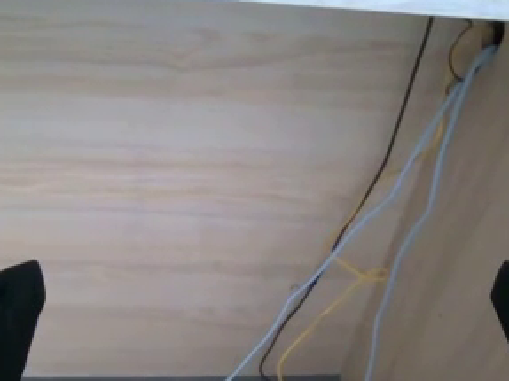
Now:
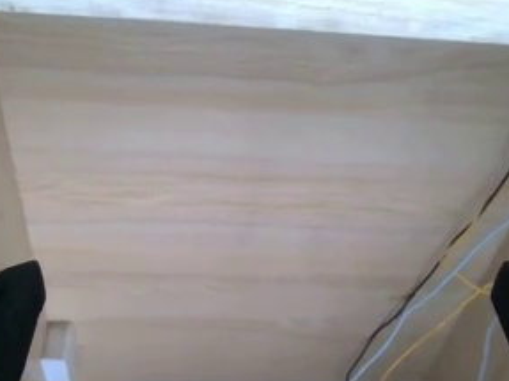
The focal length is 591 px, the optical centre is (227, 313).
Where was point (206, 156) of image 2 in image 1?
[79, 141]
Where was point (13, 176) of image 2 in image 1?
out of view
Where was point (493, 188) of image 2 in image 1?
[375, 175]
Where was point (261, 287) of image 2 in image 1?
[160, 274]
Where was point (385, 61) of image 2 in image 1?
[241, 46]
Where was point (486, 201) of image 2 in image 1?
[370, 188]
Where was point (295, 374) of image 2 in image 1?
[211, 364]
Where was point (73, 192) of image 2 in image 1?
out of view
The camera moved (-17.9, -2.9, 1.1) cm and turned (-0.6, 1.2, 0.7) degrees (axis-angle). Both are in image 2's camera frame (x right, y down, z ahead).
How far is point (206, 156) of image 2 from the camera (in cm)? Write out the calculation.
In image 1: (79, 141)
Lens distortion: small
Without the rotation = (79, 141) rotated by (0.6, -1.2, -0.7) degrees = (63, 135)
Shift in x = 63 - 206 = -143 px
Pixels from centre = 63 - 227 = -164 px
Depth = (focal length × move right - pixels from centre × move ahead) / shift = (591 × (-17.9) - (-164) × 1.1) / (-143) = (-10578.9 - (-180.4)) / (-143) = -10398.5 / (-143) = 72.7 cm
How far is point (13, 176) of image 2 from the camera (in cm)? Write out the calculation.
In image 1: out of view, so can't triangulate
Estimated depth ≈ 69.3 cm
